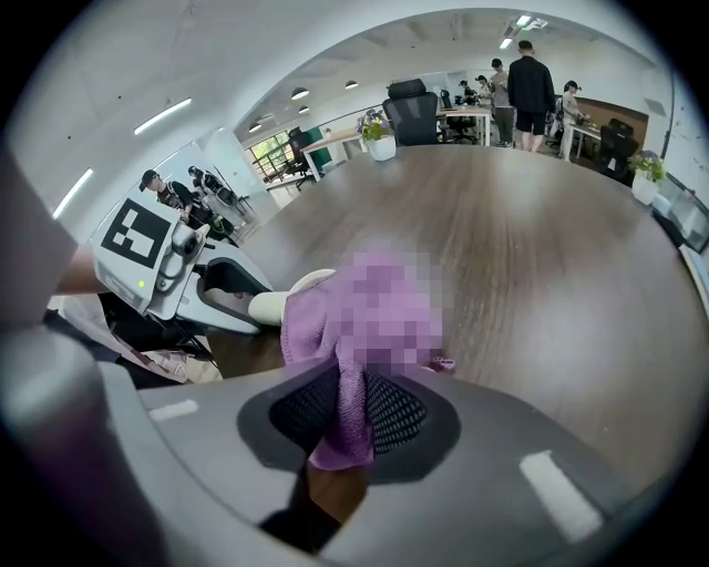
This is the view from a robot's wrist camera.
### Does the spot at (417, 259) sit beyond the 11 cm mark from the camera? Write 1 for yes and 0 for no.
1

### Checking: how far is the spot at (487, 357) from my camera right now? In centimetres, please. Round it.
Its depth is about 10 cm.

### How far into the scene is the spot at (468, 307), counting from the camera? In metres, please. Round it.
Depth: 0.13 m.

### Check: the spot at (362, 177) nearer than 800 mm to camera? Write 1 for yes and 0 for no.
1

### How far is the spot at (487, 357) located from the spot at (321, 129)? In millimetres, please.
About 3550 mm apart.

